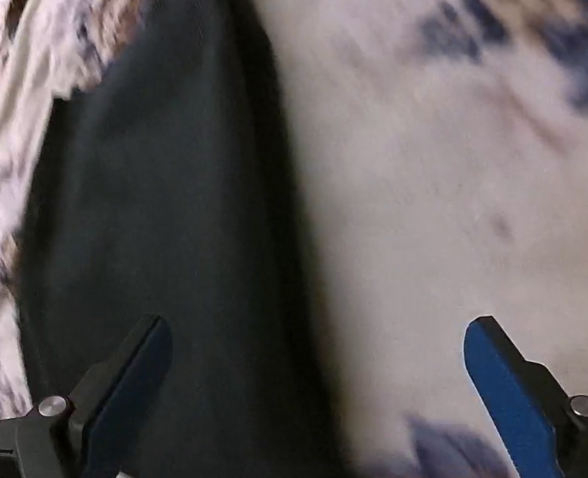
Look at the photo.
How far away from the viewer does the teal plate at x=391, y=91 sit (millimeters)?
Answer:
Not in this picture.
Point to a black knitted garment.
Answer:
x=174, y=237
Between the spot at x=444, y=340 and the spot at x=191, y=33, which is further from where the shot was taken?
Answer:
The spot at x=191, y=33.
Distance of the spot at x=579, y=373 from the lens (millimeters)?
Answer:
135 mm.
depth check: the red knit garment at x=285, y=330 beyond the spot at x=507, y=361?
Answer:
Not in the image.
